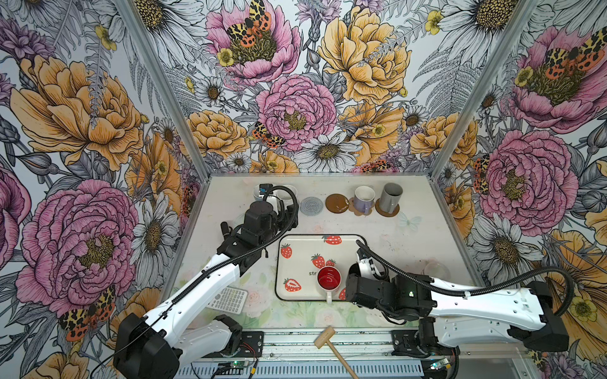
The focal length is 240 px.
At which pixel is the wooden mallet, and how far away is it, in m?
(325, 337), 0.750 m
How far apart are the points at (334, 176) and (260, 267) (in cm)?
61.0
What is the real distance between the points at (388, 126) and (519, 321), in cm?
84.8
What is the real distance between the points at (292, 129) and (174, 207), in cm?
60.6
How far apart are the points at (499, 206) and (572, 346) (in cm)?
42.4
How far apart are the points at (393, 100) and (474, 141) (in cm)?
37.4
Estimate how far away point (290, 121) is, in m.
1.055
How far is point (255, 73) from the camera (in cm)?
90.6
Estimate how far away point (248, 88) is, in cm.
94.9
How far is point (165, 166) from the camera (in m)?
0.946
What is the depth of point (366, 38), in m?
0.827
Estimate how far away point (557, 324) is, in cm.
40.1
